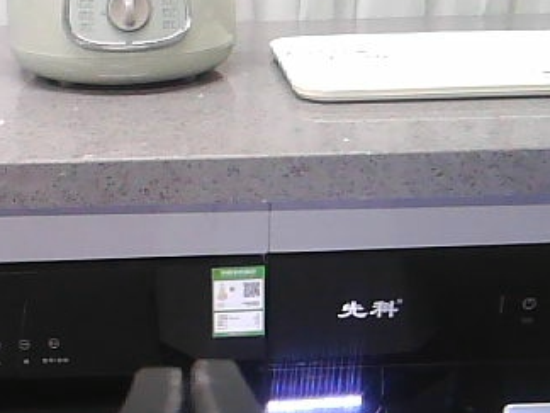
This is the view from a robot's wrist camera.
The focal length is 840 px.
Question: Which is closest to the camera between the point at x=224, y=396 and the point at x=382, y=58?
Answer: the point at x=224, y=396

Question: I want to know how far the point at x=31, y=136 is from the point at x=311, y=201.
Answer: 24 cm

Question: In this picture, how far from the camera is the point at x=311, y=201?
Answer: 65 cm

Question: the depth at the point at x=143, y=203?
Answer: 66 cm

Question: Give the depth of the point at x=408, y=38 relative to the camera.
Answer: 105 cm

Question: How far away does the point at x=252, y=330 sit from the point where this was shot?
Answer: 72 cm

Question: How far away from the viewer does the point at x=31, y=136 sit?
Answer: 69 cm

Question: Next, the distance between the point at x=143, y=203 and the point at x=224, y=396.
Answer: 56 cm

